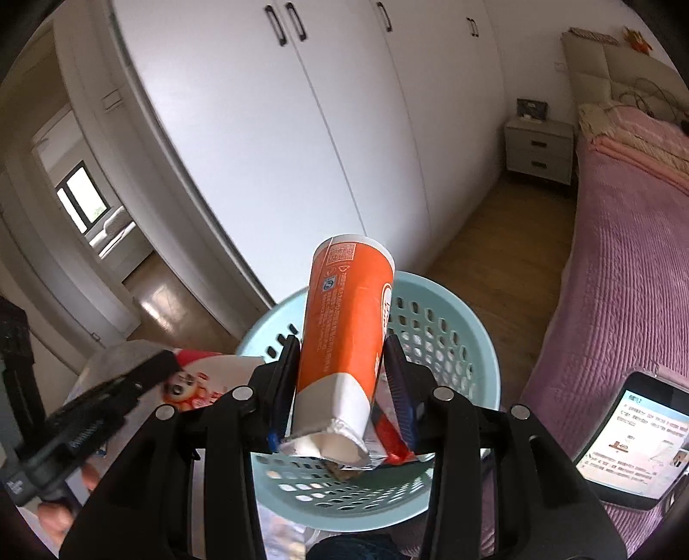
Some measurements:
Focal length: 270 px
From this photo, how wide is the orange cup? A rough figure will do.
0.03 m
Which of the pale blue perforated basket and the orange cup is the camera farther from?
the pale blue perforated basket
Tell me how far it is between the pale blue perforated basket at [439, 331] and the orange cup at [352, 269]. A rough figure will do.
0.20 m
